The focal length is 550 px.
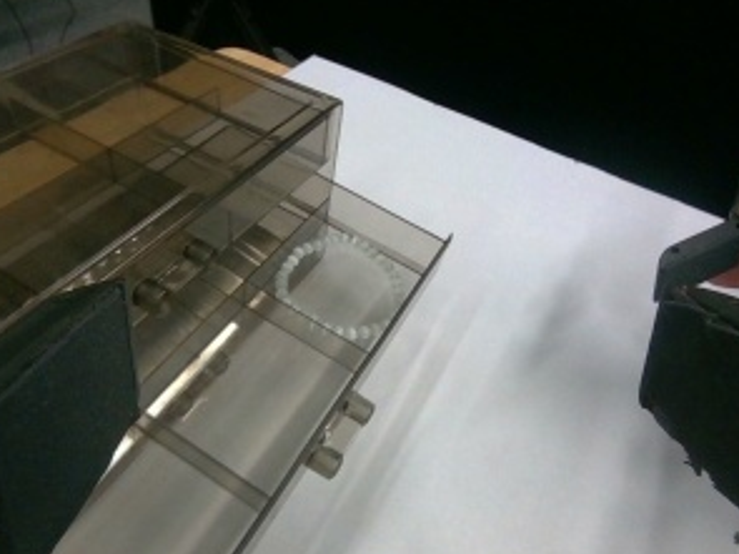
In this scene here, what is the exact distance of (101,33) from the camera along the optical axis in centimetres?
27.4

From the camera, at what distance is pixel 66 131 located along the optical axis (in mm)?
234

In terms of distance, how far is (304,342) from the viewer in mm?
282

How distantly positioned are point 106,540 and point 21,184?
0.538 feet

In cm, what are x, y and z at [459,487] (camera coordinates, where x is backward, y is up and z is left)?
(-24.6, -9.5, -4.0)

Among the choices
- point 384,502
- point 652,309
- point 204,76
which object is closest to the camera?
point 384,502

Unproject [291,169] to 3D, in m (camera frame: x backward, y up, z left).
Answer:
(-0.243, 0.048, 0.035)

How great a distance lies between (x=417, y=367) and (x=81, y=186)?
18.7cm

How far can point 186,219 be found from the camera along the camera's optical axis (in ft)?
0.62

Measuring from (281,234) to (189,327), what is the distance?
6.7cm

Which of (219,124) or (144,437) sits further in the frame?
(219,124)

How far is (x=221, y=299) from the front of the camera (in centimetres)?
23.4

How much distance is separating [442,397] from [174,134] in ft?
0.65

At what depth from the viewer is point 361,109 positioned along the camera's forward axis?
0.45m

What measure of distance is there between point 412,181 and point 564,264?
0.388ft

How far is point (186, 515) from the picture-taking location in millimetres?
217

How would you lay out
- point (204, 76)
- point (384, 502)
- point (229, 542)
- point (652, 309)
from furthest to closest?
point (652, 309) > point (204, 76) > point (384, 502) > point (229, 542)

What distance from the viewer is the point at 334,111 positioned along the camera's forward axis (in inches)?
9.92

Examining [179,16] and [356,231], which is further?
[179,16]

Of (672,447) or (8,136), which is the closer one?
(8,136)

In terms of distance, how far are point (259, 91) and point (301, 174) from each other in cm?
5.0

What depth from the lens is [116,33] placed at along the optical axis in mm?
277

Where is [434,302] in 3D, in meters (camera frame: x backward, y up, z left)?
(-0.319, -0.015, -0.037)
